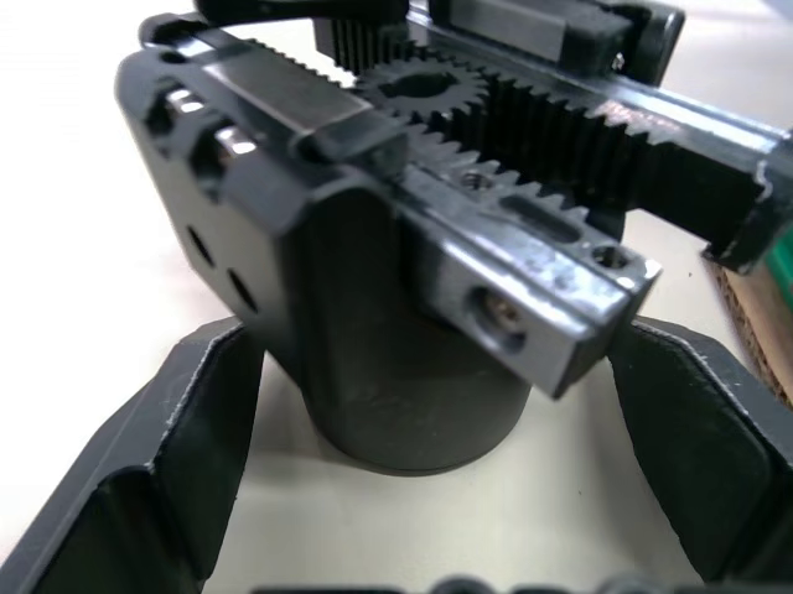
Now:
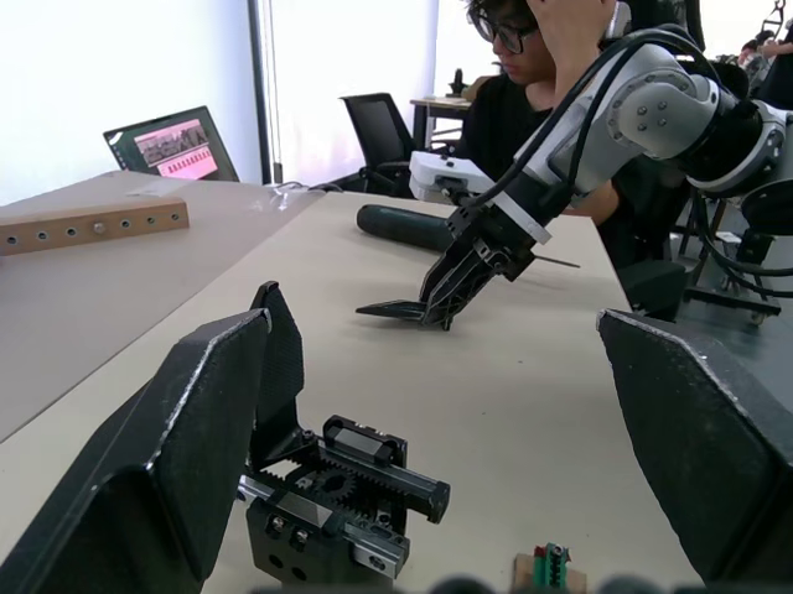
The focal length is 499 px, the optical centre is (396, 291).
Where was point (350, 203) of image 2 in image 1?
out of view
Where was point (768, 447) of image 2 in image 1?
on the gripper
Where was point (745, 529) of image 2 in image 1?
on the gripper
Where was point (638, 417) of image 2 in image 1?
on the gripper
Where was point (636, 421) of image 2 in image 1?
on the gripper
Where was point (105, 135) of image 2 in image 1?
out of view
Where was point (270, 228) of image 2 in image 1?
out of view
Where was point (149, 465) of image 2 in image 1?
on the gripper
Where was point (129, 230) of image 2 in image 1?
out of view
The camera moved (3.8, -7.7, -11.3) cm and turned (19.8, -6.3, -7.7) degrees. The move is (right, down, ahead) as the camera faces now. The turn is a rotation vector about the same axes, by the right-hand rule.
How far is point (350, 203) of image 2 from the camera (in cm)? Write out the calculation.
Match in image 1: out of view, so can't triangulate
Estimated depth ~ 71.7 cm
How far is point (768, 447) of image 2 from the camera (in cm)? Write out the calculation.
Match in image 1: it moves with the camera, so can't triangulate
Estimated depth ~ 6.0 cm
